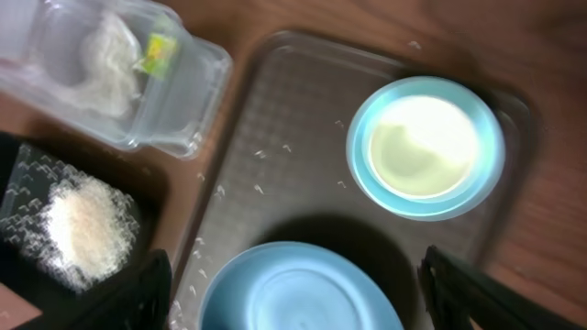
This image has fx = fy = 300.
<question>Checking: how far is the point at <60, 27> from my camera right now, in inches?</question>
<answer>16.4 inches</answer>
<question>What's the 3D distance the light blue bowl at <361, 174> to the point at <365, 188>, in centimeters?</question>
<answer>1.3 centimeters</answer>
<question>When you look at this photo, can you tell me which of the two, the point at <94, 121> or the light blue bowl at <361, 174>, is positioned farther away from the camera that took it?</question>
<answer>the point at <94, 121></answer>
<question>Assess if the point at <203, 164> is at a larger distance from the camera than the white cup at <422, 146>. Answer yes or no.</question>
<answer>yes</answer>
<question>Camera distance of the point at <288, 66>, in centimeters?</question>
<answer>33.4 centimeters</answer>
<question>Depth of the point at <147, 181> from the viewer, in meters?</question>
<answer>0.379 meters</answer>
